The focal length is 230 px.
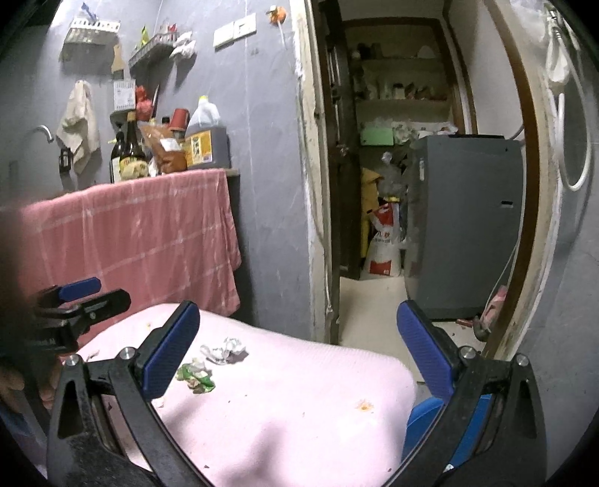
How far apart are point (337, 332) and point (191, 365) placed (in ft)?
2.353

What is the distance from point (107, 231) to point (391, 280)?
148.5 cm

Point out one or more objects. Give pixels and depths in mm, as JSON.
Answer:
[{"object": "crumpled white-grey paper wad", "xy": [225, 350], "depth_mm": 262}, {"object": "pink flowered cloth", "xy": [300, 393], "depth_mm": 203}, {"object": "crumpled green-and-white wrapper", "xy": [197, 375], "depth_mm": 227}, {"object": "pink checked cloth", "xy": [142, 232], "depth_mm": 379}, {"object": "grey appliance", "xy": [464, 225], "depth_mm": 751}]

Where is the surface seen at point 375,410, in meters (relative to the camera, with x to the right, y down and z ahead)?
(0.078, 0.166, 0.166)

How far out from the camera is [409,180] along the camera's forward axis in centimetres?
118.0

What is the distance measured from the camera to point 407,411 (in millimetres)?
170

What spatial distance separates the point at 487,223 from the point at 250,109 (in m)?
0.987

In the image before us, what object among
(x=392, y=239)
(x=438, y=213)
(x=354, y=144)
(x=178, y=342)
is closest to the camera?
(x=178, y=342)

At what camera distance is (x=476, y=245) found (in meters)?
0.747

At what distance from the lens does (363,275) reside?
1511 mm

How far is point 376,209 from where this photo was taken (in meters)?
1.445

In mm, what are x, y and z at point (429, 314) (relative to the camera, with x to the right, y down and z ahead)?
(646, 365, 924)

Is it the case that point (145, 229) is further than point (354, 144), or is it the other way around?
point (354, 144)

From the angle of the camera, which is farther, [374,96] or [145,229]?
[374,96]

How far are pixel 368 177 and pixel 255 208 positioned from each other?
0.980 metres

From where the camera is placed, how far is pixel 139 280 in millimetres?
376

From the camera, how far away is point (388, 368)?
227mm

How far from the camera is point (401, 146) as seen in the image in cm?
134.0
